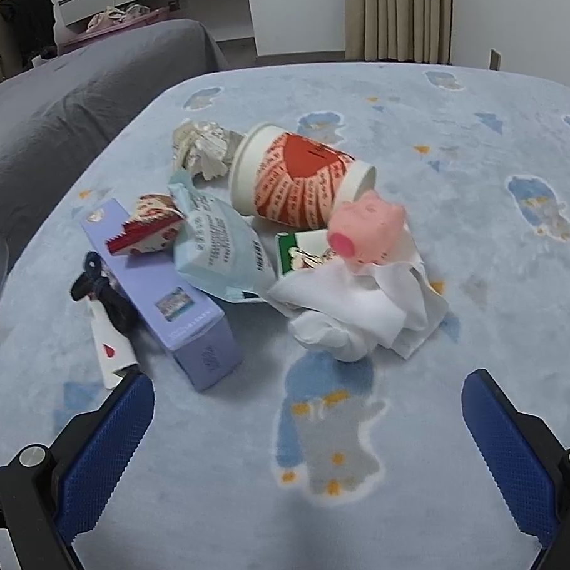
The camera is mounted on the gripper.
Input: Once the picture is given a quarter turn to the left, is the pink pig toy positioned higher or lower than the crumpled paper ball?
Output: Higher.
Input: In a pixel editor, which arrow, left or right, would you hold to drag a marker placed on the crumpled paper ball over to the pink pig toy?
Output: Right.
Input: A laser rangefinder at the camera fires one pulse that strikes both the light blue packet at pixel (222, 248) and the crumpled paper ball. Does the reflection off the light blue packet at pixel (222, 248) come back earlier?
Output: Yes.
Input: Should a planner that only sees the left half of the picture be able to grasp the snack wrapper?
Output: Yes.
Input: Turning the camera which way, right or left, would succeed in moving the snack wrapper toward the centre of the frame?
Output: Left.
